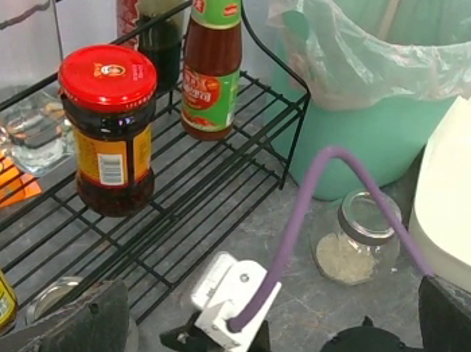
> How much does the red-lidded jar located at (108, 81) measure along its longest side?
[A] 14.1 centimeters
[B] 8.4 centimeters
[A]
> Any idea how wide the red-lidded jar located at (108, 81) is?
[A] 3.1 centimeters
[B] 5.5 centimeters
[B]
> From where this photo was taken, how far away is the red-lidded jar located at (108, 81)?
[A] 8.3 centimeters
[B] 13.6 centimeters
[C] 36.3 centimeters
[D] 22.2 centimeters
[C]
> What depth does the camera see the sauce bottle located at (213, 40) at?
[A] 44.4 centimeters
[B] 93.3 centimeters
[A]
